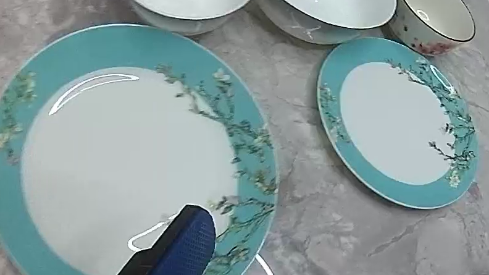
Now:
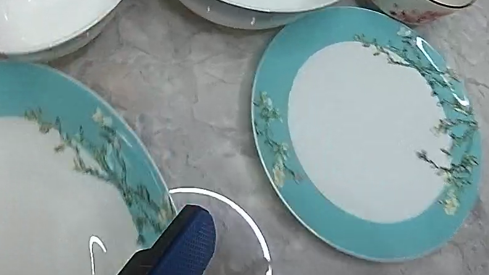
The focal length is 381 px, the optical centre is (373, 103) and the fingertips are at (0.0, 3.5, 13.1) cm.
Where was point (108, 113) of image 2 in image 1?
[227, 72]
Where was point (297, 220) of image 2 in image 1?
[346, 167]
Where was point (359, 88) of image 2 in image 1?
[388, 93]
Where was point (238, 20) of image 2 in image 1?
[313, 32]
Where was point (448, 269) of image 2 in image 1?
[453, 231]
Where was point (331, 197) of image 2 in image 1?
[368, 158]
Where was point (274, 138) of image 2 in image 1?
[331, 113]
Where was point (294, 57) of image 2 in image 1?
[345, 65]
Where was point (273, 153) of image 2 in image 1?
[330, 121]
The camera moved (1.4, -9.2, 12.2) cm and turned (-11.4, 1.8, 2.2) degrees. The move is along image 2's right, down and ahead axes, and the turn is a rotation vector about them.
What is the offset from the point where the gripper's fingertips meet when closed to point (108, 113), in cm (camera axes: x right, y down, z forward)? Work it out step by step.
In image 1: (227, 72)
Lens distortion: significant, but it mostly cancels in the depth
Without the rotation = (227, 72) rotated by (11.4, -1.8, -2.2) degrees = (205, -1)
Shift in y = -1 - 113 = -114 px
Pixels from centre = -1 - 103 = -104 px
Depth = (focal length * move down - pixels from centre * move ahead) / shift = (381 * (-9.2) - (-104) * 12.2) / (-114) = (-3505.2 - (-1268.8)) / (-114) = -2236.4 / (-114) = 19.6 cm
Right of the camera: about -16.6 cm
Down from the camera: about 0.6 cm
From the fingertips = (right, down, depth) - fingertips = (-16.6, 0.6, 19.6) - (0.0, 3.5, 13.1) = (-16.6, -2.9, 6.5) cm
Between the fingers? no
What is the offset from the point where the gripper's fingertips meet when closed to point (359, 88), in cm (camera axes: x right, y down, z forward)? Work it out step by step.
In image 1: (388, 93)
Lens distortion: small
Without the rotation = (388, 93) rotated by (11.4, -1.8, -2.2) degrees = (374, 15)
Shift in y = 15 - 88 = -73 px
Pixels from centre = 15 - 103 = -88 px
Depth = (focal length * move down - pixels from centre * move ahead) / shift = (381 * (-9.2) - (-88) * 12.2) / (-73) = (-3505.2 - (-1073.6)) / (-73) = -2431.6 / (-73) = 33.3 cm
Right of the camera = (x - centre x) * depth / focal length = (359 - 373) * 33.3 / 381 = -1.2 cm
Down from the camera = (y - centre y) * depth / focal length = (88 - 103) * 33.3 / 381 = -1.3 cm
From the fingertips = (right, down, depth) - fingertips = (-1.2, -1.3, 33.3) - (0.0, 3.5, 13.1) = (-1.2, -4.8, 20.2) cm
Between the fingers? no
